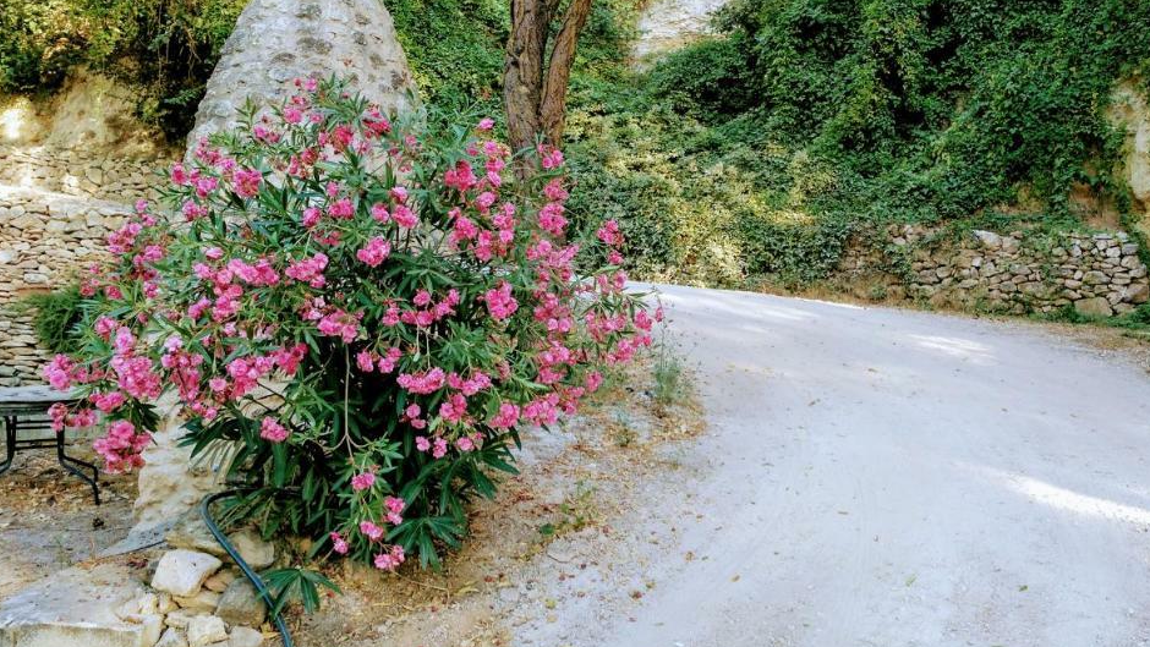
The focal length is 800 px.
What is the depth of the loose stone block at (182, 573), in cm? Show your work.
Opposite edges: (155, 567), (221, 566)
Physical span ≈ 27.1 cm
Span in pixels = sqrt((221 - 155)^2 + (567 - 566)^2) = 66 px
Distance from the camera = focal length * physical span / span in pixels = 800 * 27.1 / 66 = 328.5 cm
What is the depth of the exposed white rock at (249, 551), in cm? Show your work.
Opposite edges: (242, 529), (268, 567)
Physical span ≈ 20.0 cm
Span in pixels = sqrt((268 - 242)^2 + (567 - 529)^2) = 46 px
Distance from the camera = focal length * physical span / span in pixels = 800 * 20.0 / 46 = 347.8 cm
